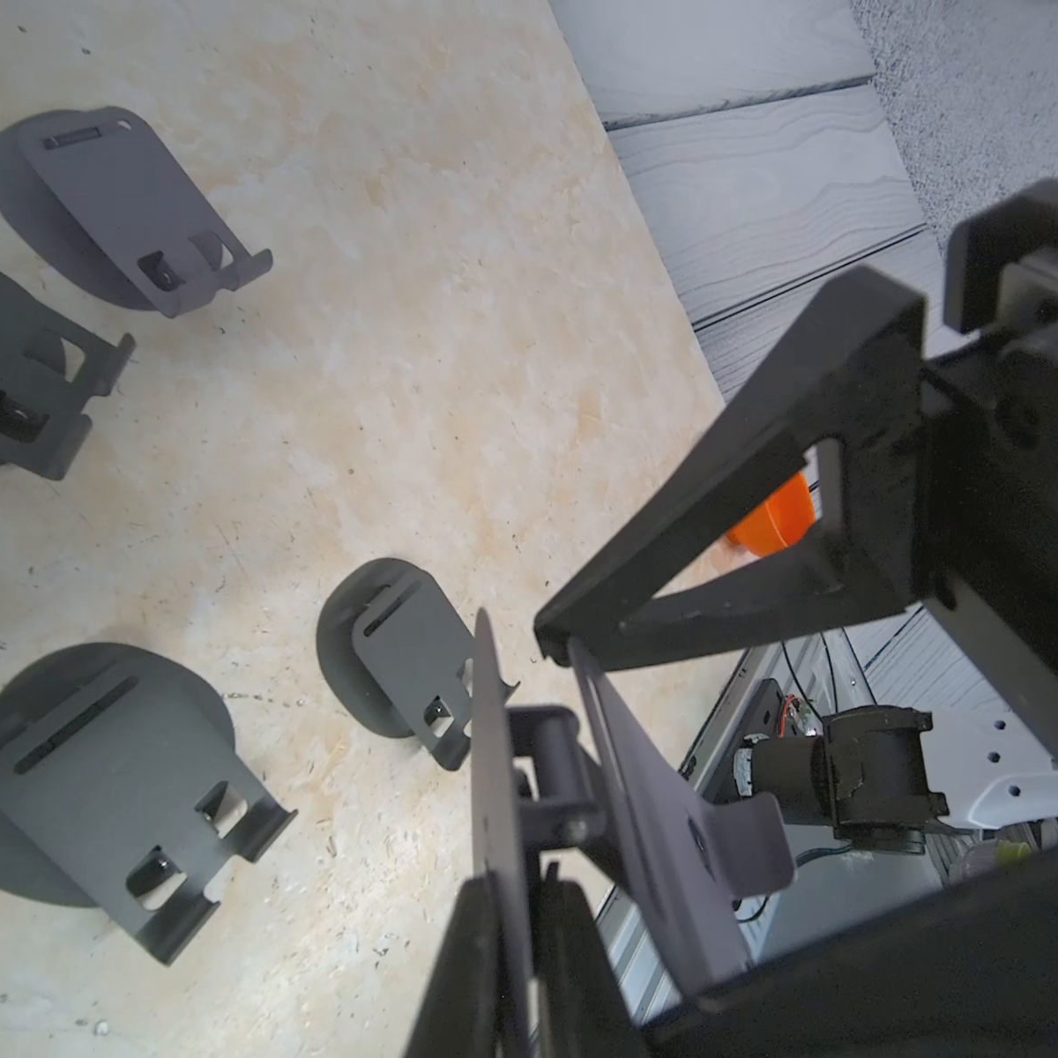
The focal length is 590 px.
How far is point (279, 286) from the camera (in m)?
0.303
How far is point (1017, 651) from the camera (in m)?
0.100
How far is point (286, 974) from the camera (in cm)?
23.5
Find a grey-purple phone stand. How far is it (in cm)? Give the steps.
Position in the image: (92, 189)
Opposite edges: (60, 272), (176, 161)
Size in the image = sqrt((176 - 60)**2 + (272 - 161)**2) = 161 px
Actual size ~ 6.8 cm
Depth = focal length * actual size / size in the image = 590 * 6.8 / 161 = 24.9 cm
